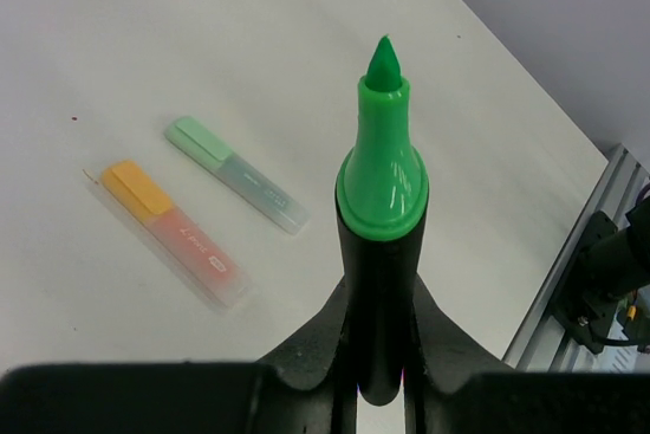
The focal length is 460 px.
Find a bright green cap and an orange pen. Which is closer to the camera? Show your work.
Bright green cap: pixel (382, 183), depth ≈ 7.5 cm
Orange pen: pixel (124, 180), depth ≈ 28.5 cm
Depths: 7.5 < 28.5
Closer: bright green cap
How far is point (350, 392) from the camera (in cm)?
9.3
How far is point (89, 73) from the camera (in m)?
0.324
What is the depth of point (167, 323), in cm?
27.5
